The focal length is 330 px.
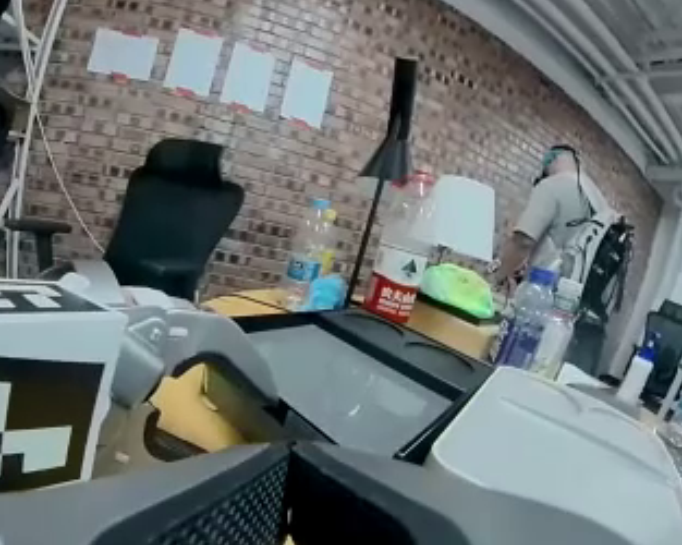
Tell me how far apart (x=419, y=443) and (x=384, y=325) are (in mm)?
231

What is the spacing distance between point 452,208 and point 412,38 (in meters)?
1.454

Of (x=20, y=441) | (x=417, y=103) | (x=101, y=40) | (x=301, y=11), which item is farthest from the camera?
(x=417, y=103)

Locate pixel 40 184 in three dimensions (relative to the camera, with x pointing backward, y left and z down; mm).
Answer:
(-1118, 1357, -426)

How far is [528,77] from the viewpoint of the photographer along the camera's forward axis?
1.976 m

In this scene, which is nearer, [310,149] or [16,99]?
[16,99]

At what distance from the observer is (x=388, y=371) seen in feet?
1.046

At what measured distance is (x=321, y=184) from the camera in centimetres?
164.9

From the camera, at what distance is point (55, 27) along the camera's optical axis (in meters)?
0.936

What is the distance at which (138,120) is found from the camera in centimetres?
123.8

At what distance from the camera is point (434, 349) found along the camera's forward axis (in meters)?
0.382

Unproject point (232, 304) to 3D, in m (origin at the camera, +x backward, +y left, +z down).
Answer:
(-0.564, 0.194, 0.056)

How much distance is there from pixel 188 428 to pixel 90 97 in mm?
1608

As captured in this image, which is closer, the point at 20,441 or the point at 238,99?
the point at 20,441

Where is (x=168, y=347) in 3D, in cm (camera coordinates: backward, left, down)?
(-15.7, 9.1, 4.0)

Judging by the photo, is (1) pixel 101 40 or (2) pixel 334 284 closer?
(2) pixel 334 284

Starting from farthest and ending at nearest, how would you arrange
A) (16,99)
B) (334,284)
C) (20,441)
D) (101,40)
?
(101,40) → (16,99) → (334,284) → (20,441)

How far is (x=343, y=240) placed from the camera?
177.4 cm

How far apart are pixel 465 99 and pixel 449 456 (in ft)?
6.987

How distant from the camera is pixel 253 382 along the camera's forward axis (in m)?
0.205

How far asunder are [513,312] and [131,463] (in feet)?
1.763

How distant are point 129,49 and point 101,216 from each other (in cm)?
78.9

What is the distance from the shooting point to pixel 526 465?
0.595ft
